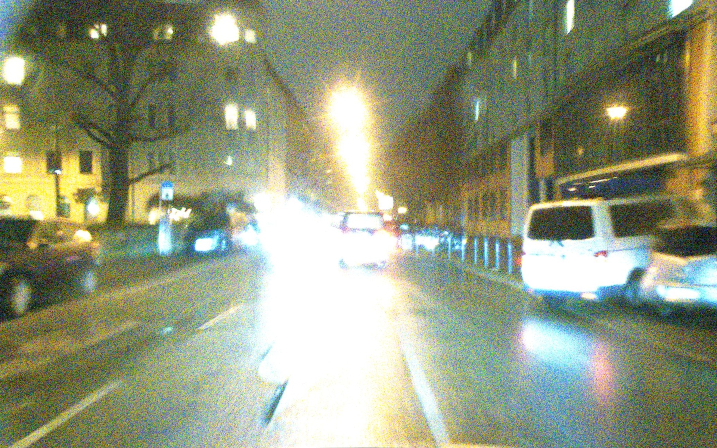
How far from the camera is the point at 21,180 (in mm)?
50872

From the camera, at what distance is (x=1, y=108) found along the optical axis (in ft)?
167

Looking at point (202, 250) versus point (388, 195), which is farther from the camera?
point (388, 195)

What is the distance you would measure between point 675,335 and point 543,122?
96.7 feet

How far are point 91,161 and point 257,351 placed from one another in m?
48.7

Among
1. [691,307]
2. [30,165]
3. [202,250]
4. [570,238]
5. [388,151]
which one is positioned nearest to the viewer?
[691,307]

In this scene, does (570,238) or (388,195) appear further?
(388,195)

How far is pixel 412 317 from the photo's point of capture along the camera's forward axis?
9.94m

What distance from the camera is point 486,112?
52.7 m

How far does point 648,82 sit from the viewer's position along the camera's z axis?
69.1ft

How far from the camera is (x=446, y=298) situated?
12.3m

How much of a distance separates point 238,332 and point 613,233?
247 inches

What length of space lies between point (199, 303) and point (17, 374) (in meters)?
5.22

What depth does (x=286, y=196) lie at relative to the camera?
7075cm

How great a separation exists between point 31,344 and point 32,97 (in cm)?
5078

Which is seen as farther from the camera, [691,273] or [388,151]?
[388,151]

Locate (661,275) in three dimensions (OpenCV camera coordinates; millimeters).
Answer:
(4562, 810, 9254)

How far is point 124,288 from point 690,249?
1148 cm

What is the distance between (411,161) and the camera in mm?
35892

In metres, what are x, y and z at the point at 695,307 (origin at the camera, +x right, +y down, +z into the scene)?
(4.80, 1.21, 8.72)

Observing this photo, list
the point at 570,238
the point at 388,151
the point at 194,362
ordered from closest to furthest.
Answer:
the point at 194,362
the point at 570,238
the point at 388,151

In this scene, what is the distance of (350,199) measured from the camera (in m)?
36.0

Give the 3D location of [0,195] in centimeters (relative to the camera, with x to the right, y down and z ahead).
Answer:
(-3073, -200, 5089)
